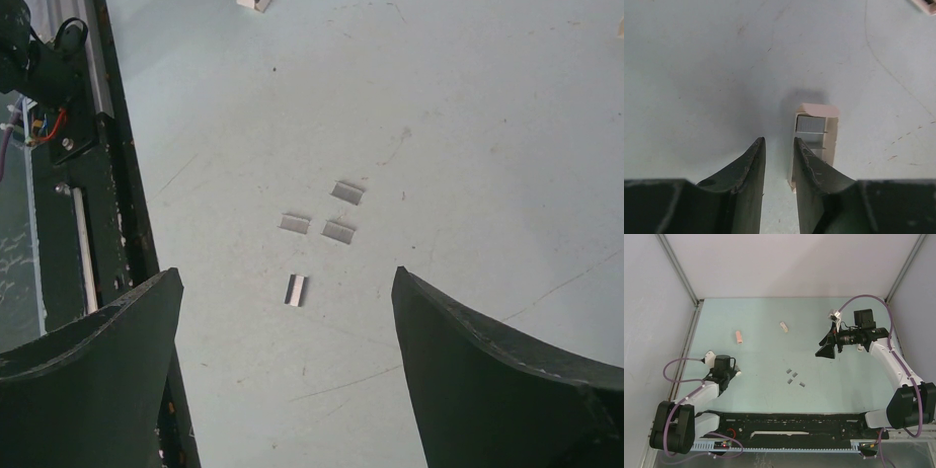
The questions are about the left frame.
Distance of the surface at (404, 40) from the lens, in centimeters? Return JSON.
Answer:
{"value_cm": 39.9}
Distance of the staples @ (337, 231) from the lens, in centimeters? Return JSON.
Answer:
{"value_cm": 37.4}
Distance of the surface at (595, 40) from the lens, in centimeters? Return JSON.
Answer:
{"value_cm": 34.3}
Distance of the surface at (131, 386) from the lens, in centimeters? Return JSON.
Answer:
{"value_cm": 10.0}
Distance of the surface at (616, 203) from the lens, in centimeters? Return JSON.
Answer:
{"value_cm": 31.0}
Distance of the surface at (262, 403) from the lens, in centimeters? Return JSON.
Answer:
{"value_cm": 36.0}
